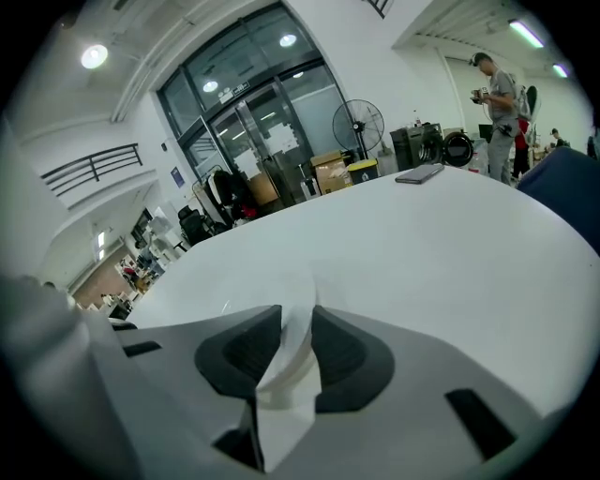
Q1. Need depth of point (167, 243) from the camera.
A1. 319.5cm

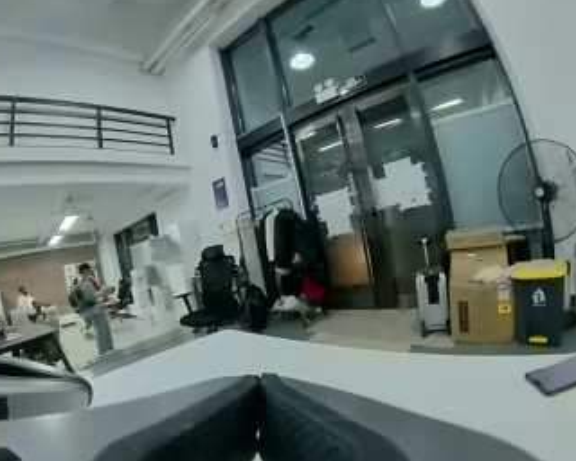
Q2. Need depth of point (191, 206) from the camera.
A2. 465.2cm

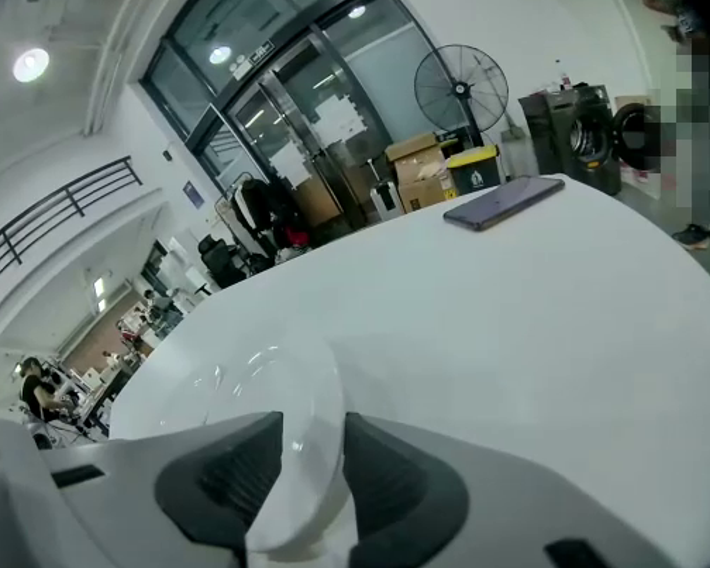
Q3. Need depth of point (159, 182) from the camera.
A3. 285.8cm

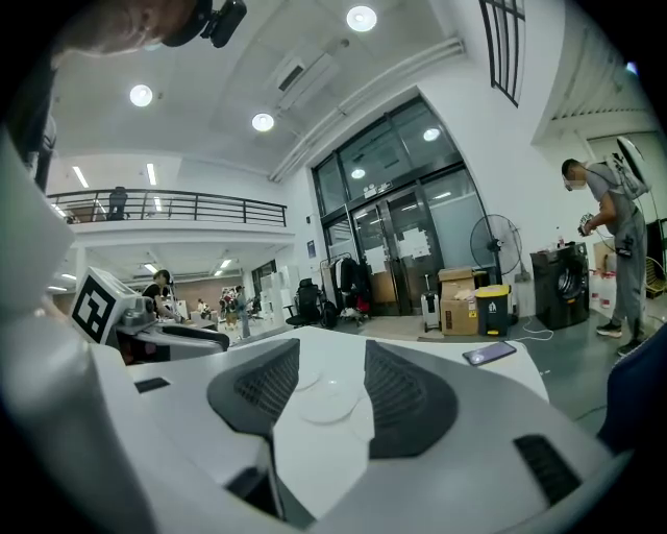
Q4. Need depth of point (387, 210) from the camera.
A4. 314.6cm

